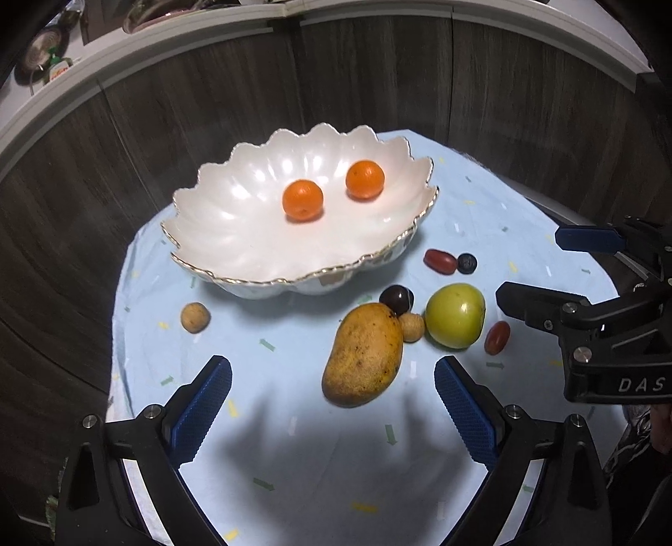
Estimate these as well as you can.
Swinging the camera to the right, is the green fruit at pixel column 456, row 310 lost from view earlier or later than the middle of the current shot?
=> Later
If an object sitting exactly at the photo's centre swapped places with the green fruit at pixel column 456, row 310, which way would that object move, right or left?
=> Right
To look directly at the white scalloped ceramic bowl at pixel column 229, row 230, should a person facing the camera head-on turn left or right?
=> Right
